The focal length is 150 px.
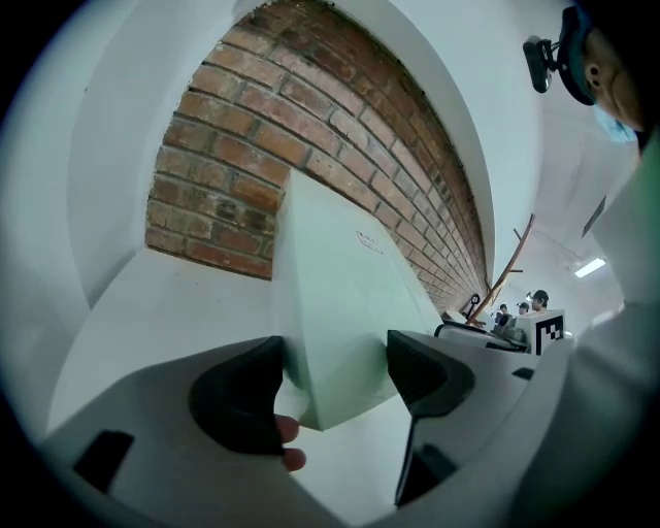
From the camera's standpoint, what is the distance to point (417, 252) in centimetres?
63.3

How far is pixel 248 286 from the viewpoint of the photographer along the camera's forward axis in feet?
1.15

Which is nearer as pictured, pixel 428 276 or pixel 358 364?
pixel 358 364

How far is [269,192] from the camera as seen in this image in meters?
0.31

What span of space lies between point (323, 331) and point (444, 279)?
3.955 ft

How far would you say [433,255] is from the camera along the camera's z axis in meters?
0.71

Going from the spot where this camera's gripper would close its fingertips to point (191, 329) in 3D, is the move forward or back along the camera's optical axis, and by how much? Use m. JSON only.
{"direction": "forward", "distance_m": 0.080}

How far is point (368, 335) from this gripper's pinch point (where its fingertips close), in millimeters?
22

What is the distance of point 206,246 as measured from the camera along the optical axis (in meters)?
0.30

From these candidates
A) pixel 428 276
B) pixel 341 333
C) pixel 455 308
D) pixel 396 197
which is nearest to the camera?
pixel 341 333

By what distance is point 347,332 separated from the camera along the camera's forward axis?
0.09 meters

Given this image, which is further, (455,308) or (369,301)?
(455,308)

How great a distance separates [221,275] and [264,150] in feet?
0.96

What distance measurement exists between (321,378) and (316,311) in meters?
0.04

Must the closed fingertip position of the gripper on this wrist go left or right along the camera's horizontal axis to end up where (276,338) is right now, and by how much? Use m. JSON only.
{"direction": "left", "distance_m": 0.039}

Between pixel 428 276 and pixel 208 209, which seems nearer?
pixel 208 209

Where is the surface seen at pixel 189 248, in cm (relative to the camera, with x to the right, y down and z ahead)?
(-32.5, -3.0, 28.5)

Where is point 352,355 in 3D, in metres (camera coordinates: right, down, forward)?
(0.012, 0.054, 0.081)

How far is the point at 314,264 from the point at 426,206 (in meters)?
0.59

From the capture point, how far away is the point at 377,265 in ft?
0.47

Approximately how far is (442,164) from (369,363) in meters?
0.67

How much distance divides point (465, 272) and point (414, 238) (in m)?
1.05

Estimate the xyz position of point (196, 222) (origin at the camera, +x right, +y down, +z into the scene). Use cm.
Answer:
(-28.8, -8.3, 26.8)

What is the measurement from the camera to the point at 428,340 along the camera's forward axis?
67mm

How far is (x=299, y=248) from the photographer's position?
0.10 m

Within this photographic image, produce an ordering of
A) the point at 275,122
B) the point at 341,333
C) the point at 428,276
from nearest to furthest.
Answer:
1. the point at 341,333
2. the point at 275,122
3. the point at 428,276

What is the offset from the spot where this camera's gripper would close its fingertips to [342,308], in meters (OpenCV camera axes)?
(0.000, -0.023, -0.013)
